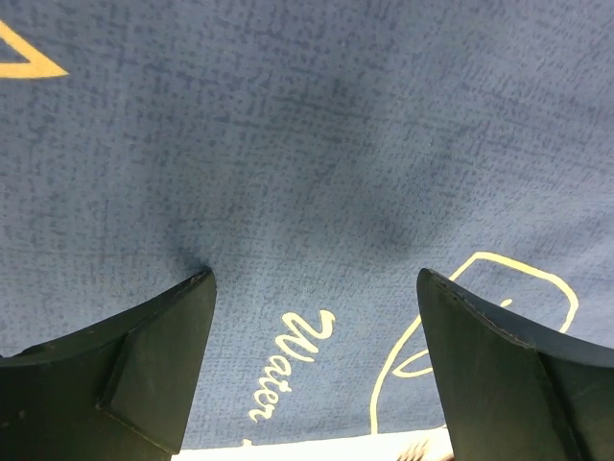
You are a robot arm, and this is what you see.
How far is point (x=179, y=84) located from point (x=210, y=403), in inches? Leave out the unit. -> 6.2
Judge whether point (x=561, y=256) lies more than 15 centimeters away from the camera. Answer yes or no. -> yes
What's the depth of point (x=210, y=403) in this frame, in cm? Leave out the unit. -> 19.1
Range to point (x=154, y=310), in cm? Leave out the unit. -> 10.1
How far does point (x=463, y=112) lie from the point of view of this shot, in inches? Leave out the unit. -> 5.0
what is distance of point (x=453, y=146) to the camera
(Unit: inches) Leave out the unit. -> 5.3
